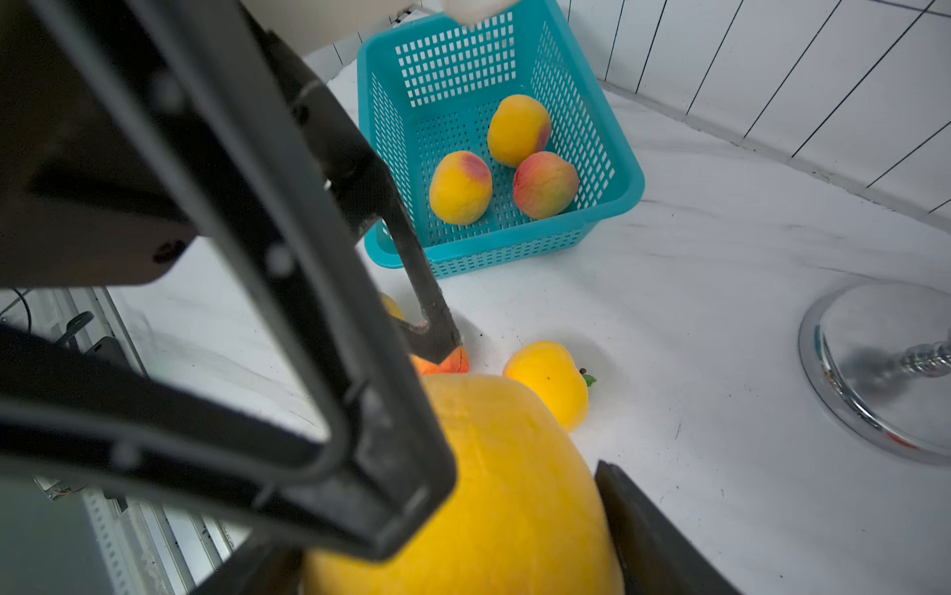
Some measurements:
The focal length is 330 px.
Query: Which is farther away in this picture, the teal basket at column 441, row 71 or the wrinkled pink-orange peach at column 546, row 176?
Result: The teal basket
Query: How far is the teal basket at column 441, row 71 away from the wrinkled pink-orange peach at column 546, row 176? Round it. Spell it out.
Result: Twenty-six centimetres
Query: need width of the wrinkled pink-orange peach at column 546, row 176
Round it. Spell it out.
Result: Seven centimetres
